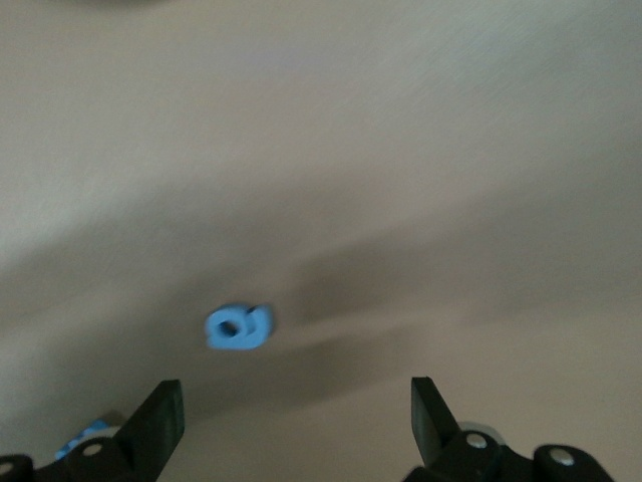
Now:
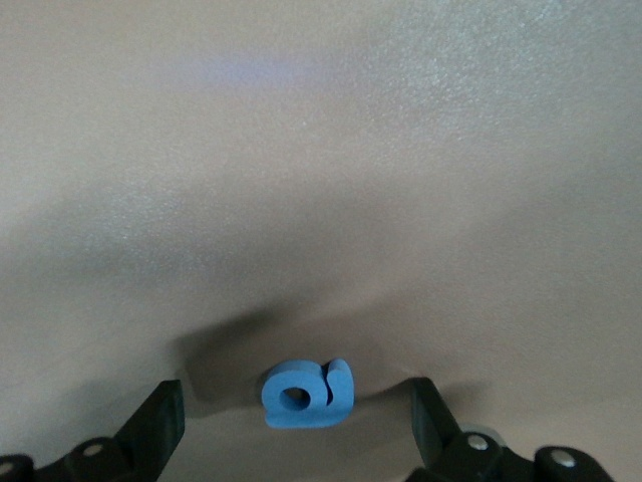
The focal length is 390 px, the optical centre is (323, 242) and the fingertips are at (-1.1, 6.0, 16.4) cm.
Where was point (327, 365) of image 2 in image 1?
[255, 306]
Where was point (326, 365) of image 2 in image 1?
[254, 306]
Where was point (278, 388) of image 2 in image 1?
[217, 321]
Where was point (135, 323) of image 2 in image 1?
[122, 278]
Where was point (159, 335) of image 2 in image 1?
[137, 287]
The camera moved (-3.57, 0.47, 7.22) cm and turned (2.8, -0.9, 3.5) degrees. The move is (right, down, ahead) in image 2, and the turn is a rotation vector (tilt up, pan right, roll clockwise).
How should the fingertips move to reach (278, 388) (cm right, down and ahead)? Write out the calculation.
Same point in image 1: (217, 321)
Lens distortion: small
With the camera's turn undone = (217, 321) rotated by (-2.8, 0.9, -3.5) degrees = (228, 347)
Shift in x = 228 - 278 = -50 px
Pixels from centre = 228 - 323 = -95 px
Depth = (focal length * move right - pixels from centre * move ahead) / shift = (390 * (-3.57) - (-95) * 7.22) / (-50) = (-1392.3 - (-685.9)) / (-50) = -706.4 / (-50) = 14.1 cm
Right of the camera = (x - centre x) * depth / focal length = (278 - 323) * 14.1 / 390 = -1.6 cm
Down from the camera = (y - centre y) * depth / focal length = (388 - 242) * 14.1 / 390 = 5.3 cm
Offset = (right, down, depth) - fingertips = (-1.6, 5.3, 14.1) - (-1.1, 6.0, 16.4) = (-0.5, -0.7, -2.3) cm
Between the fingers? yes
